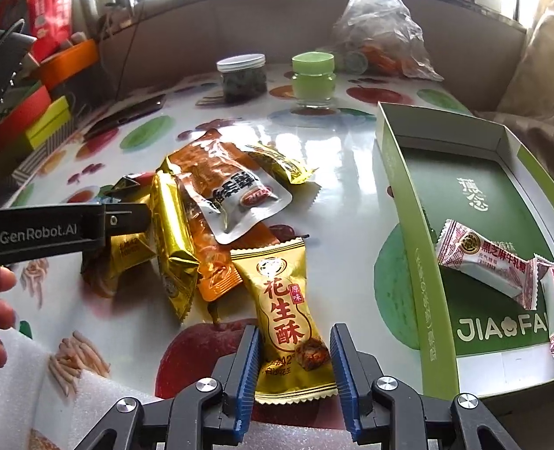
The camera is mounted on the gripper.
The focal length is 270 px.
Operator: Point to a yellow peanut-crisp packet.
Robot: (288, 310)
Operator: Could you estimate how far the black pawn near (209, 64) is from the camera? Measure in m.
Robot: The camera can't see the black pawn from here.
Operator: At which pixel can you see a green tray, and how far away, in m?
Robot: (409, 227), 0.142 m
